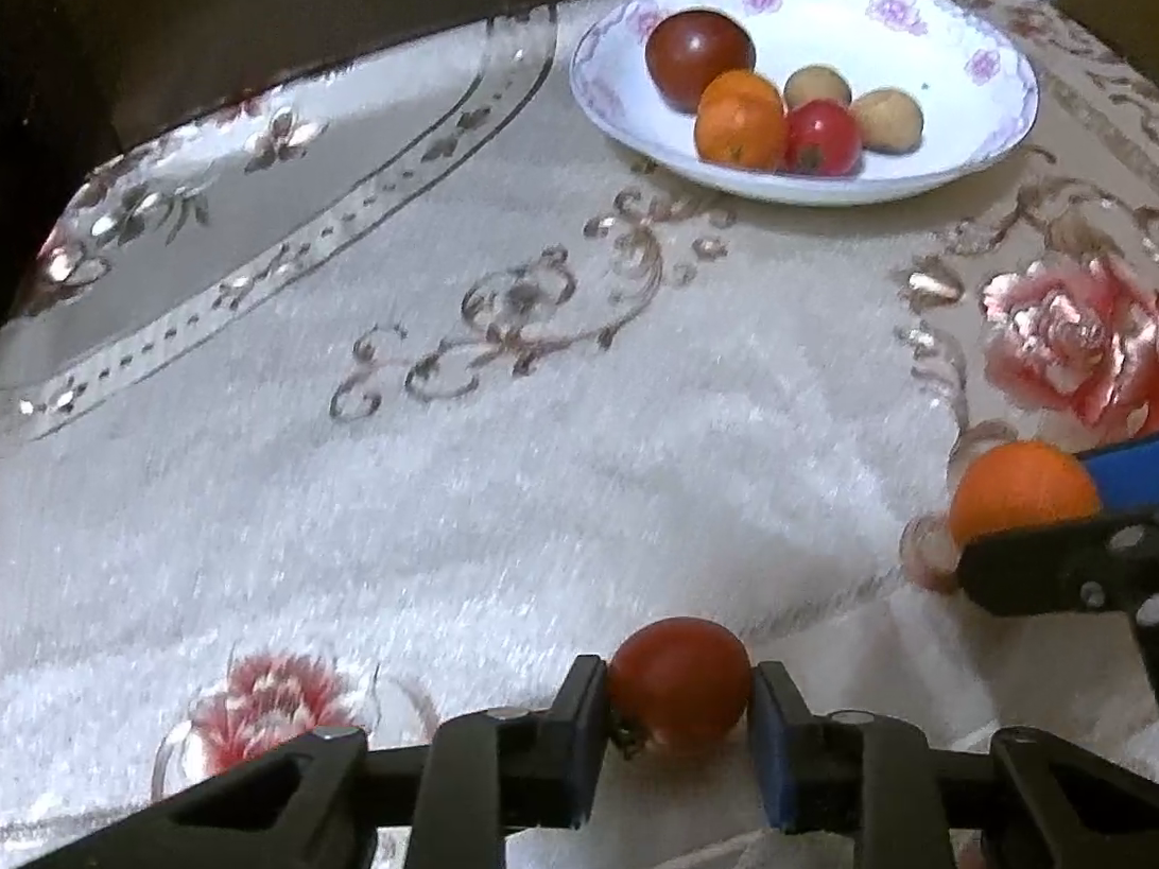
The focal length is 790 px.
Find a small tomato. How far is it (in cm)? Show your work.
Location: (678, 701)
Edges: (676, 757), (683, 616)
Size in pixels = sqrt((683 - 676)^2 + (757 - 616)^2) = 141 px
Actual size: about 2.6 cm
Depth = focal length * actual size / size in pixels = 790 * 2.6 / 141 = 14.6 cm
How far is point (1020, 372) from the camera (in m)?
0.217
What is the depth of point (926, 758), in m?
0.091
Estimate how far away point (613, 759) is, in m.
0.165
